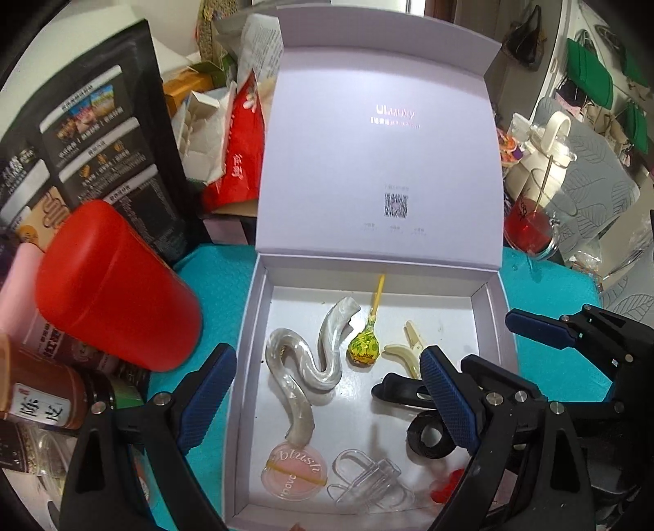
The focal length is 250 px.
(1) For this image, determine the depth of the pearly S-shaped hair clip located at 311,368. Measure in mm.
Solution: 177 mm
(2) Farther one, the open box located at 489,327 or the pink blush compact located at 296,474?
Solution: the open box
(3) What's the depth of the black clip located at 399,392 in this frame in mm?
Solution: 170 mm
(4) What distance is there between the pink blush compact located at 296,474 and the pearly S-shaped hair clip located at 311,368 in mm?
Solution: 94 mm
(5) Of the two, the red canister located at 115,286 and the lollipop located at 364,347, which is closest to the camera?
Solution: the red canister
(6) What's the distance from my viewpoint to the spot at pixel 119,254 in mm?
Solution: 124 mm
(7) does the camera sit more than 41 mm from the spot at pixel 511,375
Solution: yes
